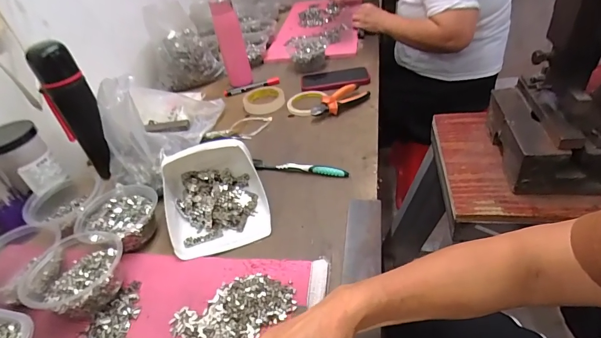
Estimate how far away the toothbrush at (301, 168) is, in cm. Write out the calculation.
Edges: (253, 163), (349, 173)
Physical size across the line of sight ≈ 17.0 cm
Size in pixels = sqrt((349 - 253)^2 + (173 - 163)^2) = 97 px
Focal length ≈ 360 px
Depth = focal length * physical size / size in pixels = 360 * 17.0 / 97 = 63.1 cm
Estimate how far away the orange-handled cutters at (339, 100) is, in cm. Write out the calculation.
Edges: (312, 115), (368, 91)
Physical size across the line of sight ≈ 13.5 cm
Size in pixels = sqrt((368 - 312)^2 + (115 - 91)^2) = 61 px
Depth = focal length * physical size / size in pixels = 360 * 13.5 / 61 = 79.7 cm
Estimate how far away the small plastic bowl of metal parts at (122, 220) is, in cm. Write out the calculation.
Edges: (75, 223), (156, 223)
Physical size across the line of sight ≈ 12.7 cm
Size in pixels = 156 - 75 = 81 px
Depth = focal length * physical size / size in pixels = 360 * 12.7 / 81 = 56.4 cm
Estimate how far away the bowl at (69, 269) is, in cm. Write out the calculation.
Edges: (18, 285), (121, 284)
Physical size across the line of sight ≈ 13.6 cm
Size in pixels = sqrt((121 - 18)^2 + (285 - 284)^2) = 103 px
Depth = focal length * physical size / size in pixels = 360 * 13.6 / 103 = 47.5 cm
